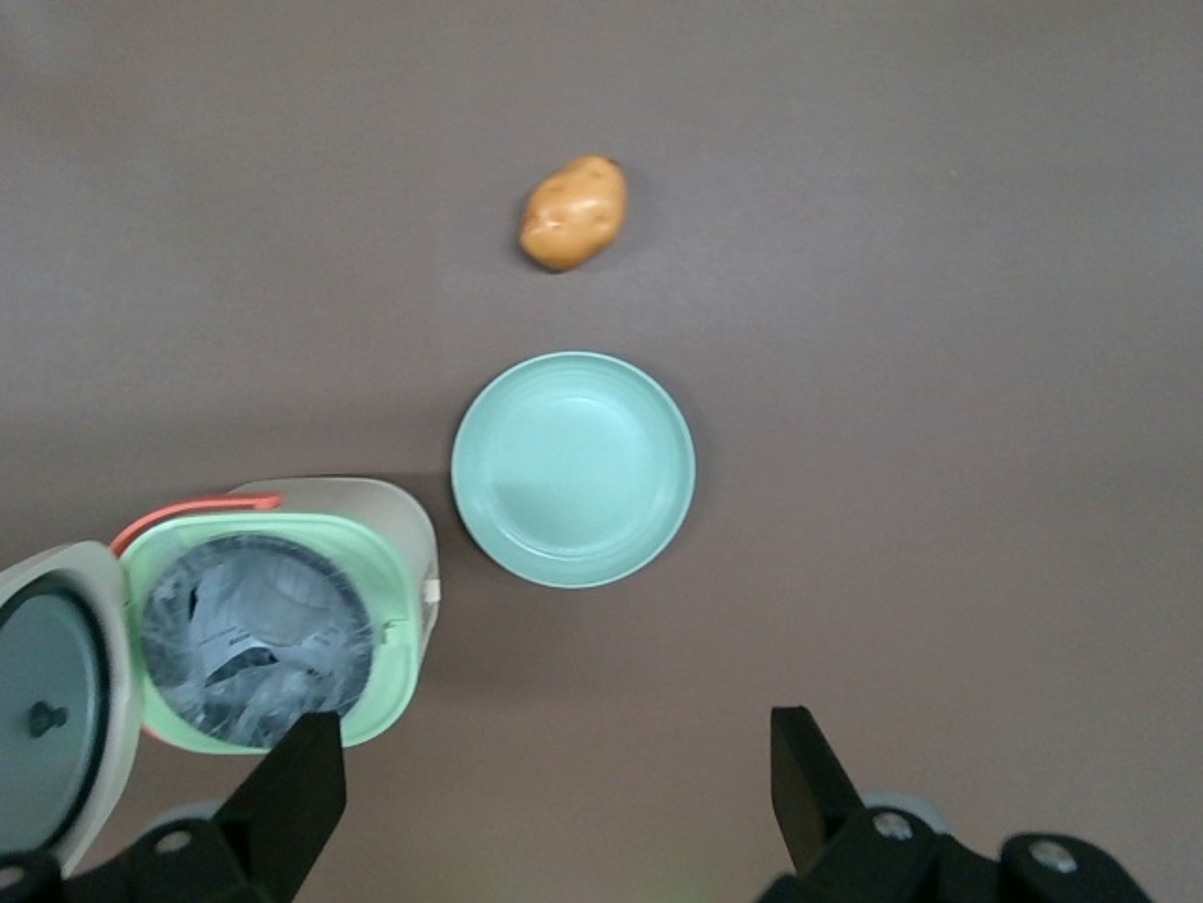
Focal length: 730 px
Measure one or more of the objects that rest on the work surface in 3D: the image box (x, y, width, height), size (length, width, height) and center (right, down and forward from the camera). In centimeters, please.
light blue plate: [451, 352, 244, 237]; [19.6, 19.5, 2.0]; [-2.3, 1.6, 61.5] cm

